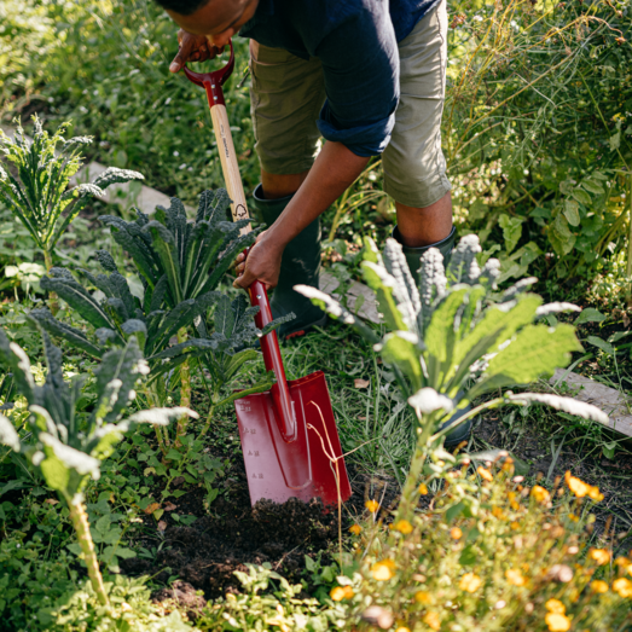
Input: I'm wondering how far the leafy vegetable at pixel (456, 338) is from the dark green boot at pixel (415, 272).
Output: The distance is about 1.8 ft.
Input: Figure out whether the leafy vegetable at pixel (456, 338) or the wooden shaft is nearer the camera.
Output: The leafy vegetable is closer to the camera.
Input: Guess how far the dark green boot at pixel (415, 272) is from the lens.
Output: It's about 5.9 ft away.
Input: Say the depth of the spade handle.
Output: It's 5.7 ft away.
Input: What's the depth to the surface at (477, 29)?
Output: Around 6.3 ft.
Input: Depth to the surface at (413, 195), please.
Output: That's 5.5 ft.
